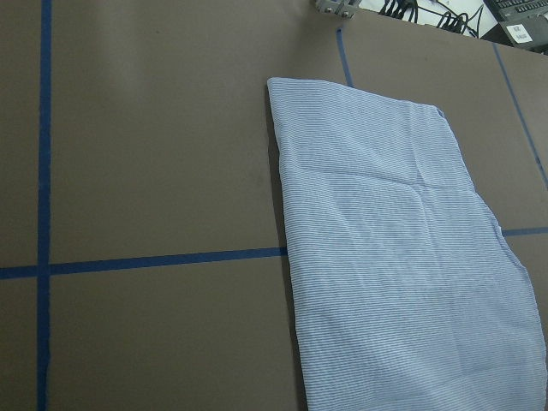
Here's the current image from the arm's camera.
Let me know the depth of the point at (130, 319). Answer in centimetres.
about 36.4 centimetres
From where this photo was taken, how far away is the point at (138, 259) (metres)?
about 0.385 metres
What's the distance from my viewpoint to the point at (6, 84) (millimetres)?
about 390 millimetres
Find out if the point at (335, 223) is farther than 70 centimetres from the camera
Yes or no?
no
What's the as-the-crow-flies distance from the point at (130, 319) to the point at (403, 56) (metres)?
about 0.587 metres
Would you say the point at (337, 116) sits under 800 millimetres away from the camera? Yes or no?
yes
